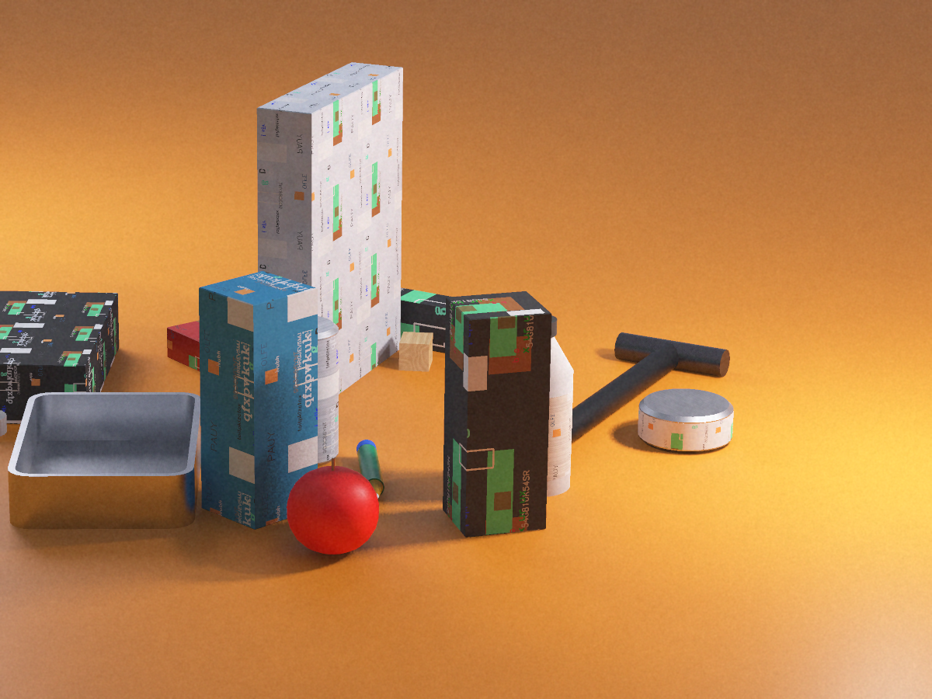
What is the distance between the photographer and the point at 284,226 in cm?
249.6

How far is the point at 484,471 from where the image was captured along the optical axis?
2251 mm

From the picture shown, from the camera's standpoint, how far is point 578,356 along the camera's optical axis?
8.921ft

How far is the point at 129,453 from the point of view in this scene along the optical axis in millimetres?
2431

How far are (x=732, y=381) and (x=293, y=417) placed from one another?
54.8 centimetres

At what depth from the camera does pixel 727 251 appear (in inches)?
121.30

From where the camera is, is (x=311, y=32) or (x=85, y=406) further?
(x=311, y=32)

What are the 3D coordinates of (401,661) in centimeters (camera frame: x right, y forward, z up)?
(-4.8, 203.4, -22.9)

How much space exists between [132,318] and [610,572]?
789 mm

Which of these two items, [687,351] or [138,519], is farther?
[687,351]

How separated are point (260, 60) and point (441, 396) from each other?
1479mm

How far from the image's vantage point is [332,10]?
14.225 ft

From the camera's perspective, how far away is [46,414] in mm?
2448

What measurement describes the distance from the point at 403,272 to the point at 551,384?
2.238 ft

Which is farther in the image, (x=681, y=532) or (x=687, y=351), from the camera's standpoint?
(x=687, y=351)

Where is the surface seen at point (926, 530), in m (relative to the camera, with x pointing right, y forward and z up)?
(0.382, 2.296, -0.150)

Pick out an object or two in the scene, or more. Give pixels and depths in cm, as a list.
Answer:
- box (257, 394): 223.8 cm
- hammer (645, 374): 260.3 cm

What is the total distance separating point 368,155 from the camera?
8.493 feet
